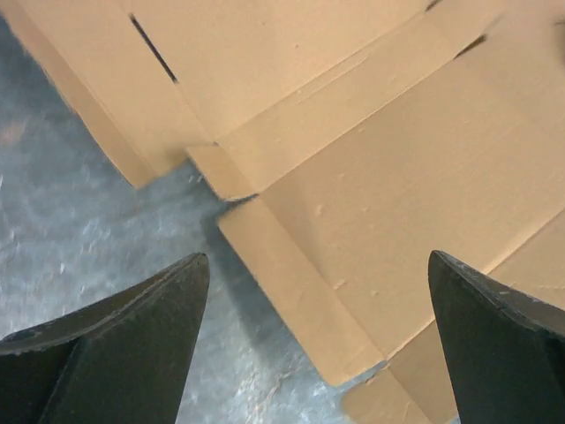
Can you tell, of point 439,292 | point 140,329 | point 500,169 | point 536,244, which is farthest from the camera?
point 500,169

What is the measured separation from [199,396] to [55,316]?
11.8 centimetres

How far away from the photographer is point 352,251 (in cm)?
27.5

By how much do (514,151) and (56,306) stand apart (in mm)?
363

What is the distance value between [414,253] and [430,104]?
5.05 inches

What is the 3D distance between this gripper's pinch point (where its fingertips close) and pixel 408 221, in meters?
0.154

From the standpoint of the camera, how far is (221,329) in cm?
31.9

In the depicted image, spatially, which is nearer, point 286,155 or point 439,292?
point 439,292

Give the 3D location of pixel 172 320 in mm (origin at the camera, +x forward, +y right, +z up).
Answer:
(116, -32, -32)

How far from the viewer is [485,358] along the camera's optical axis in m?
0.092

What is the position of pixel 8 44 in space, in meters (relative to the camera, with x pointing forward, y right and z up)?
(0.308, -0.205, 0.126)

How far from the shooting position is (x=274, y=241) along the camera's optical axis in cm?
28.0

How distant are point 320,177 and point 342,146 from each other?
33mm

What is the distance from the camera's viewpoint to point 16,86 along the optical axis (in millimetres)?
303

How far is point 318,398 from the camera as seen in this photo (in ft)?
1.103

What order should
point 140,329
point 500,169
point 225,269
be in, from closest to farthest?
point 140,329 < point 500,169 < point 225,269

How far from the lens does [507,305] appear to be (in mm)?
85

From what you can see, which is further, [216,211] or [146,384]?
[216,211]

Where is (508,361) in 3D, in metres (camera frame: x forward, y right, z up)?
(0.080, 0.051, -0.034)

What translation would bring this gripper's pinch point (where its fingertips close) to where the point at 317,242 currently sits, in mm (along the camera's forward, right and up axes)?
(130, 12, -3)

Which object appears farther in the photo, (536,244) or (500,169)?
(500,169)

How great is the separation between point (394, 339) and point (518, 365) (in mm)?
188

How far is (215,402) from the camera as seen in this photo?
304 millimetres

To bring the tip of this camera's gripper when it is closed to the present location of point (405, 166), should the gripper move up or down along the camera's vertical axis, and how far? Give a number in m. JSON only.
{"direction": "up", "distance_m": 0.055}

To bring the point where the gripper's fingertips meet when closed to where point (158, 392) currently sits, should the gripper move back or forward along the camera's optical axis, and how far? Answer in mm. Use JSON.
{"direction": "back", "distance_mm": 43}

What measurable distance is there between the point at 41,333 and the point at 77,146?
0.264 metres

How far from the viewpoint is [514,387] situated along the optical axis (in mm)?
78
